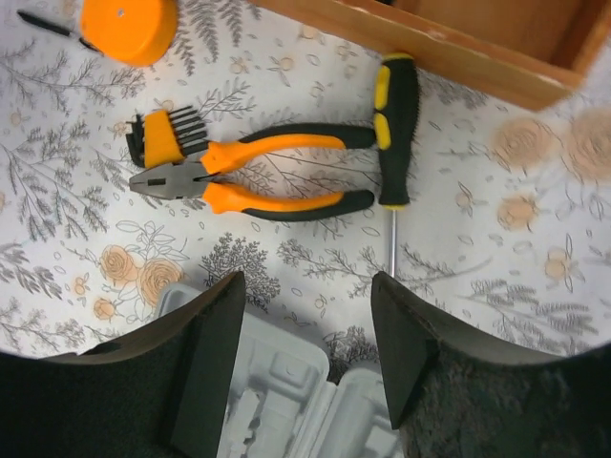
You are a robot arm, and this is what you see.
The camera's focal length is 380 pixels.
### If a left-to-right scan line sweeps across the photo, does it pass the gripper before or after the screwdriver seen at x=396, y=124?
before

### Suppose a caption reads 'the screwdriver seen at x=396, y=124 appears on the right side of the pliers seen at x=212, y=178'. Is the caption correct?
yes

